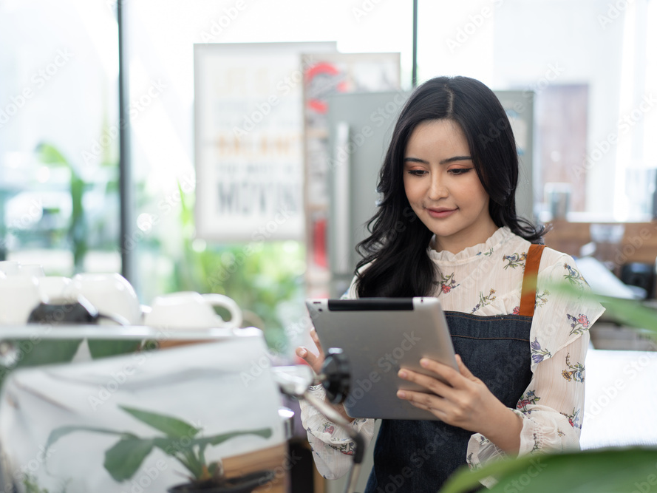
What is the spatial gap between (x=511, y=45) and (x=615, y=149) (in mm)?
989

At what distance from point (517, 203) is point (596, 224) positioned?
1.88m

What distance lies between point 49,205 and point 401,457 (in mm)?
3237

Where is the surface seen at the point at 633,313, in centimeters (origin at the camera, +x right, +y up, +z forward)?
(16, -3, 35)

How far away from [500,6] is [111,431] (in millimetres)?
4478

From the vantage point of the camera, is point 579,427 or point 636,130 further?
point 636,130

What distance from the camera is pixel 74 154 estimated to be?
3851 millimetres

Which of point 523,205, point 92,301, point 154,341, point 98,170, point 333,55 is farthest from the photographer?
point 98,170

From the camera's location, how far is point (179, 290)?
4.16m

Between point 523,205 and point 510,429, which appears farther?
point 523,205

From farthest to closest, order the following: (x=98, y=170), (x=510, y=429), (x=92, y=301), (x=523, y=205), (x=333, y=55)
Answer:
(x=98, y=170) > (x=333, y=55) > (x=523, y=205) > (x=510, y=429) > (x=92, y=301)

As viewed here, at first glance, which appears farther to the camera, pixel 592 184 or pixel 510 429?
pixel 592 184

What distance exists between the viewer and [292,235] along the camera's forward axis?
12.3 feet

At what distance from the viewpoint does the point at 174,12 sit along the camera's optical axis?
12.6 feet

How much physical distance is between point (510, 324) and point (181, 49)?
3172 mm

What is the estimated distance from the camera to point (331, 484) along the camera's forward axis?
8.20 ft

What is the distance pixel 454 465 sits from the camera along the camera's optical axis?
3.89 feet

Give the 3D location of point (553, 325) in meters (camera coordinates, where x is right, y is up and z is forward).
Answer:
(0.38, -0.13, 1.14)

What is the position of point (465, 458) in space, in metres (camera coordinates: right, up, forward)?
(0.24, -0.37, 1.17)

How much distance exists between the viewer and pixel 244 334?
0.65 m

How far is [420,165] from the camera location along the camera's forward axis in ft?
3.92

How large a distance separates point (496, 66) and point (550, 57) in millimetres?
356

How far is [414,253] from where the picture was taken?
134cm
